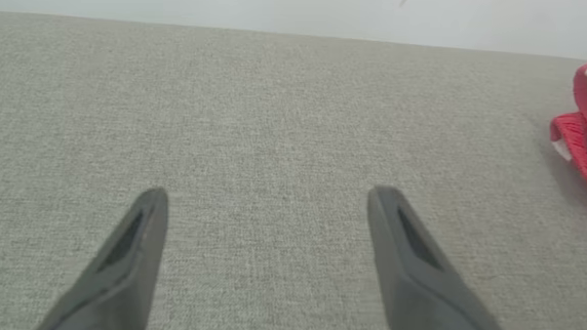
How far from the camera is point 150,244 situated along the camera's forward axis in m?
0.092

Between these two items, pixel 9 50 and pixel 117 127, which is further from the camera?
pixel 9 50

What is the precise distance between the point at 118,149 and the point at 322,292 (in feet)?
0.425

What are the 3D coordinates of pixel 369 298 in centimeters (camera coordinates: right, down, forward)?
(3.1, 5.5, 20.0)

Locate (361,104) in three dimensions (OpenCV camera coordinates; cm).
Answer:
(4.5, -3.9, 32.6)

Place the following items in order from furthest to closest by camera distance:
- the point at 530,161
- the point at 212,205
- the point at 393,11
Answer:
the point at 393,11, the point at 530,161, the point at 212,205

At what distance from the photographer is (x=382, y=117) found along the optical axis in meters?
0.315

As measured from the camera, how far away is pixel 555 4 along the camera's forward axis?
646 millimetres

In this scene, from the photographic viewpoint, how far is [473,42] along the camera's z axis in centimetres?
65.8

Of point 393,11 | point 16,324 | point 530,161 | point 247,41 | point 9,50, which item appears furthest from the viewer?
point 393,11

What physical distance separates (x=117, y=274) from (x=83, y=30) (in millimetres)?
351

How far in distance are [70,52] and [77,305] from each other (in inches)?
12.20

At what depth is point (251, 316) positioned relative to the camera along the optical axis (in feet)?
0.608

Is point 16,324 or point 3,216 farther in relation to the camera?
point 3,216

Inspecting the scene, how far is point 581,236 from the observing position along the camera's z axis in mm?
250

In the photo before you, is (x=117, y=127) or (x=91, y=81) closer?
(x=117, y=127)

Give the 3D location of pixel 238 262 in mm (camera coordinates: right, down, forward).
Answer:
(-22, 41, 203)

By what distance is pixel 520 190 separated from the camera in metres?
0.272

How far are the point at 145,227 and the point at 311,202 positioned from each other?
0.491ft

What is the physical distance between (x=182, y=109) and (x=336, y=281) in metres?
0.145

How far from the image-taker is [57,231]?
0.202 m

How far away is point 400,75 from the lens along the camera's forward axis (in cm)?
38.0

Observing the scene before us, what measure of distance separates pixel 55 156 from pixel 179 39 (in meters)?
0.175
